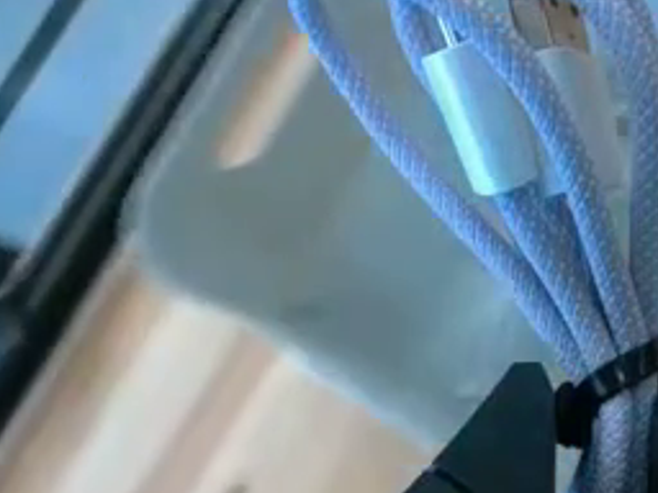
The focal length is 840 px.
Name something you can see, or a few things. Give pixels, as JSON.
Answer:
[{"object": "black tie", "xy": [607, 365]}, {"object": "coiled pale-white USB cable", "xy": [515, 65]}]

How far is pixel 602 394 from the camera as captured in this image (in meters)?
0.088

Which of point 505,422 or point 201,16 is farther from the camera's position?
point 201,16

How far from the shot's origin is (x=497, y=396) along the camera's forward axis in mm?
94

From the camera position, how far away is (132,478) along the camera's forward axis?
0.344 m

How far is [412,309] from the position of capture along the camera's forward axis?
0.295m

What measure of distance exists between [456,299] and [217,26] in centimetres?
16.2

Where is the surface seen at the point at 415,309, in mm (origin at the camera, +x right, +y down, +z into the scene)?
(31, 22, 294)

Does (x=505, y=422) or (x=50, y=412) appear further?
(x=50, y=412)

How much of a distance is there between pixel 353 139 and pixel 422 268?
55 mm

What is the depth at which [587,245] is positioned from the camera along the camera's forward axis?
0.092 m

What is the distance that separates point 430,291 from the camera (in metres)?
0.294

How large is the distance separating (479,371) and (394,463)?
50mm

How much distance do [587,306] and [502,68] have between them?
0.028 metres

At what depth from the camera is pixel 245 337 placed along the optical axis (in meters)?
0.336

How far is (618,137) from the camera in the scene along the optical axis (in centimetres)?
9.8

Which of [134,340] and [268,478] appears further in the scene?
[134,340]

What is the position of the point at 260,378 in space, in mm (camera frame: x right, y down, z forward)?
(-24, 50, 327)
